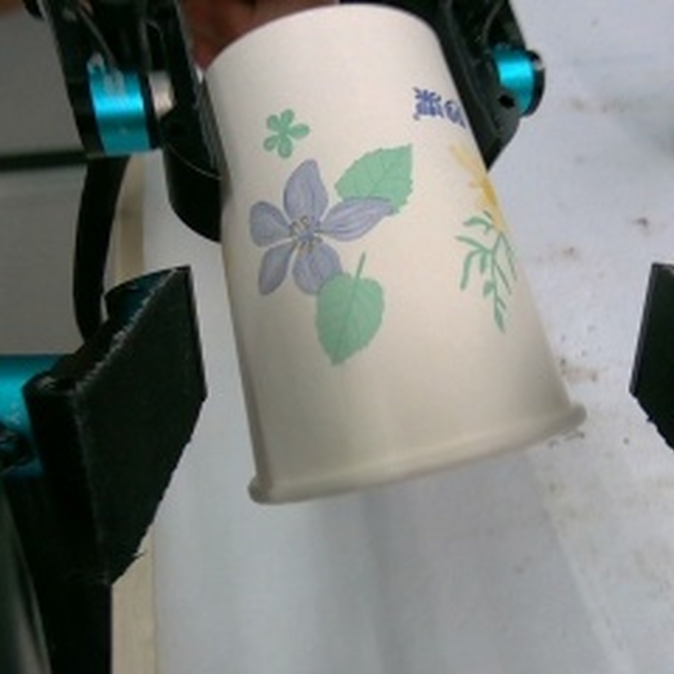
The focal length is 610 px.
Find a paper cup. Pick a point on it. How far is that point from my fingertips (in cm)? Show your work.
Where the fingertips would meet: at (418, 371), depth ≈ 11.2 cm
Paper cup: at (402, 372), depth ≈ 10.7 cm
Ahead = object depth - fingertip depth = 10.7 - 11.2 = -0.5 cm
Right of the fingertips ≈ -0.3 cm
Down from the fingertips ≈ 0.0 cm
Distance = √(ahead² + right² + down²) = √((-0.5)² + (-0.3)² + 0.0²) = 0.6 cm
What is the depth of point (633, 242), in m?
0.314
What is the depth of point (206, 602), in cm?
19.9
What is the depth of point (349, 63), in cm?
12.5
